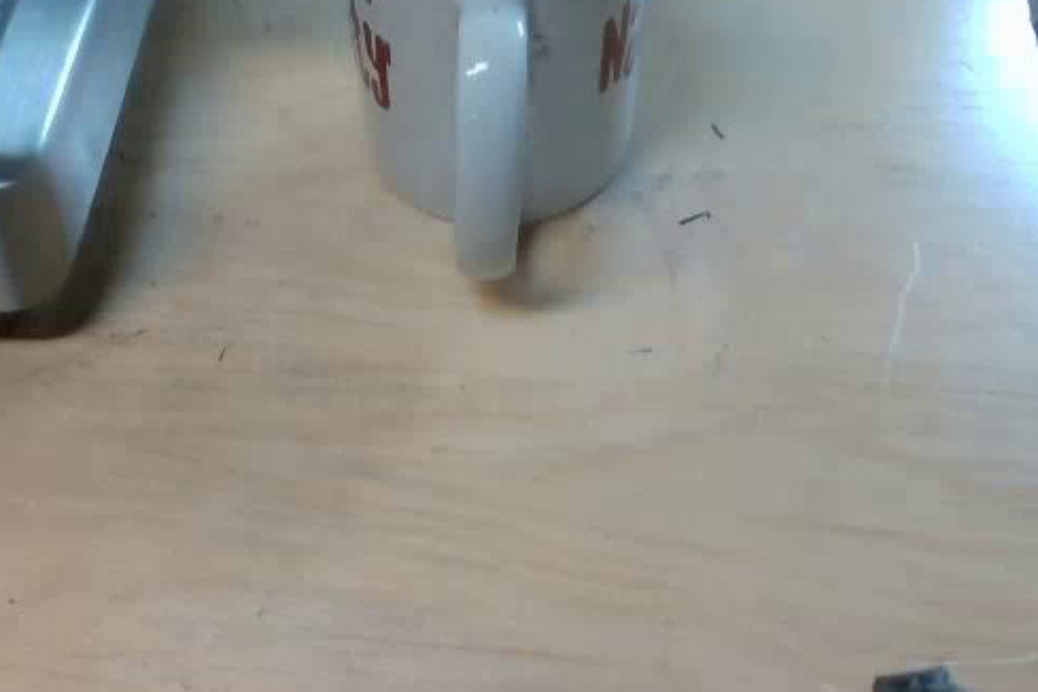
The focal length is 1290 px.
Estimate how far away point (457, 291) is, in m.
0.362
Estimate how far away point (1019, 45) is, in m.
0.410
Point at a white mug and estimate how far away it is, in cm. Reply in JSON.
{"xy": [495, 88], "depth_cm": 29.7}
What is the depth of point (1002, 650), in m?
0.296
